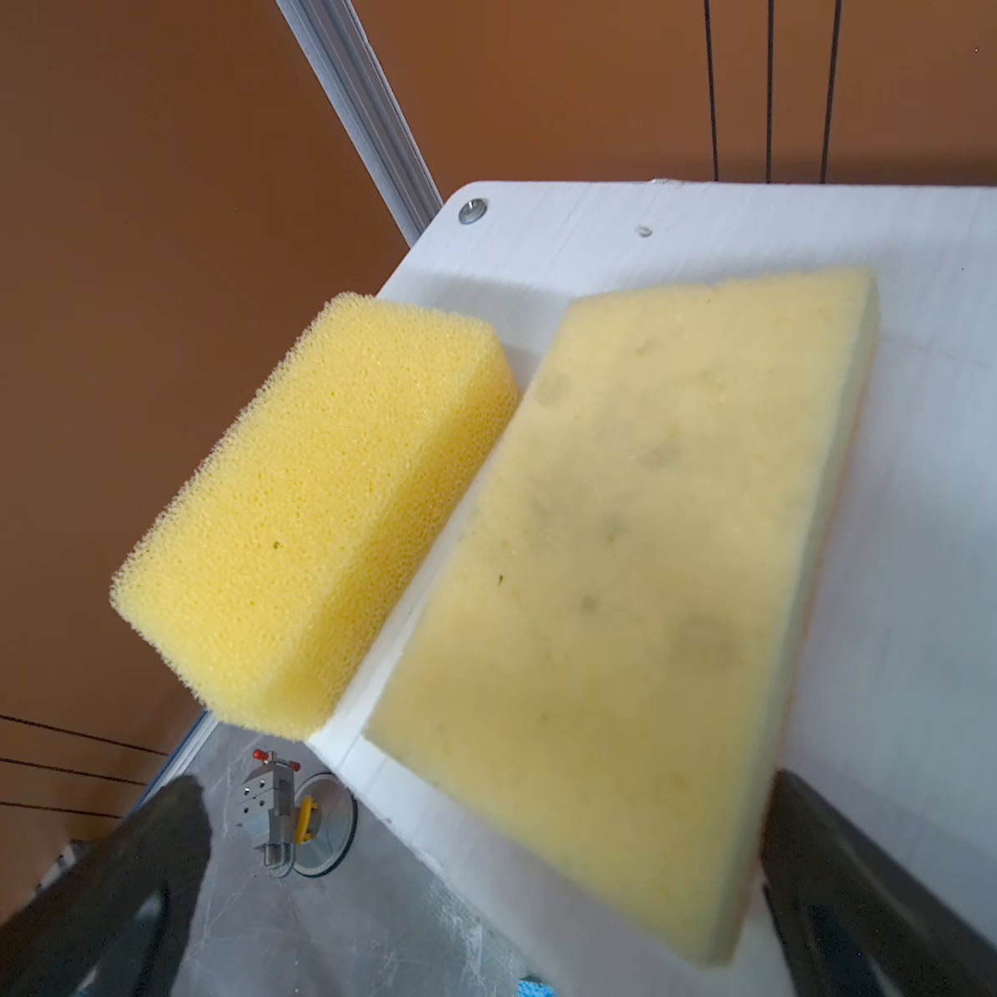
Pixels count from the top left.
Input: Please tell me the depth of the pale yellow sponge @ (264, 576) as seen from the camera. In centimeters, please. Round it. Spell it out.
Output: Fourteen centimetres.
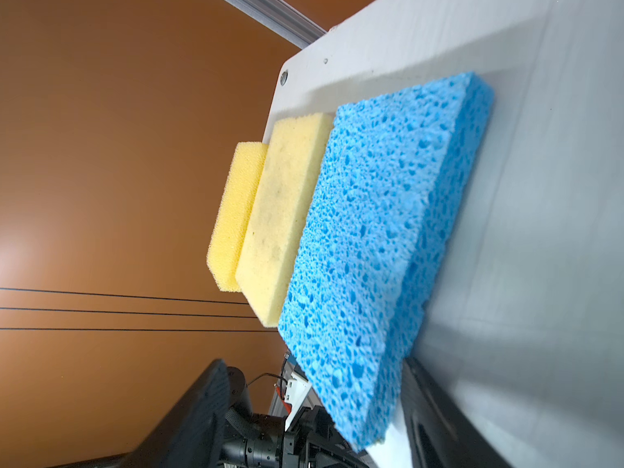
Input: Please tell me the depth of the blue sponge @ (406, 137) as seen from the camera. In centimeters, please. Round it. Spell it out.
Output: Ten centimetres.
